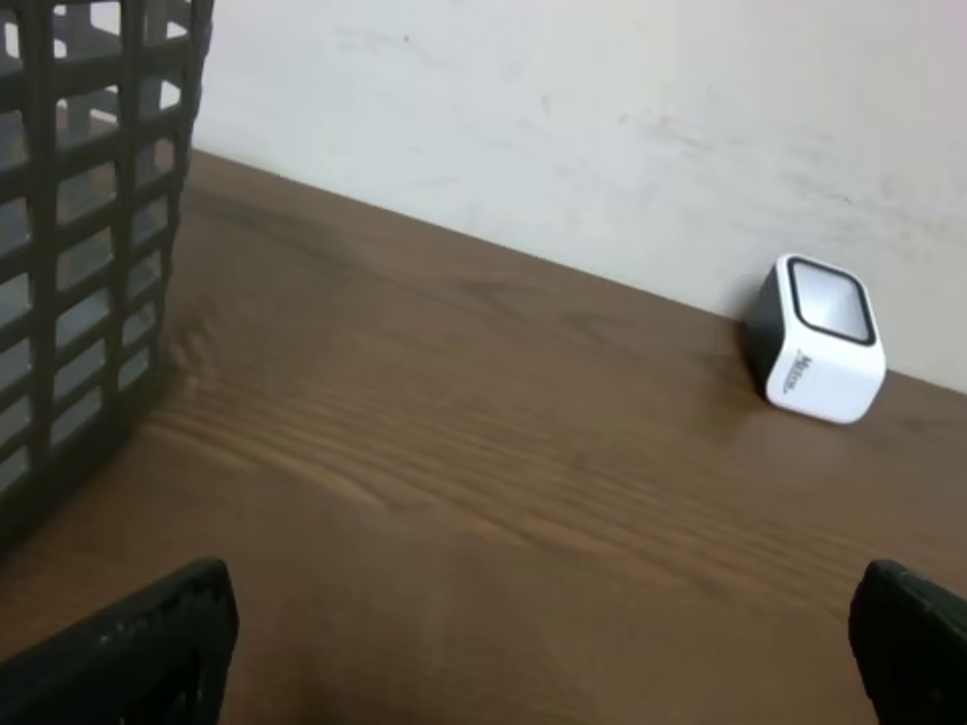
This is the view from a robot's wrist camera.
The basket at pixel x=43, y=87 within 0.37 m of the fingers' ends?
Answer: Yes
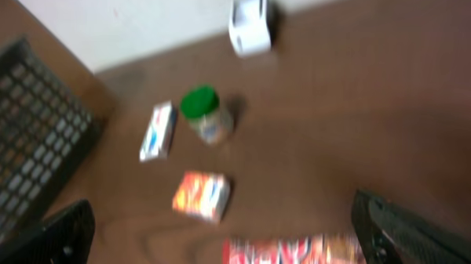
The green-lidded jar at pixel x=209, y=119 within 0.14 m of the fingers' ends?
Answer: No
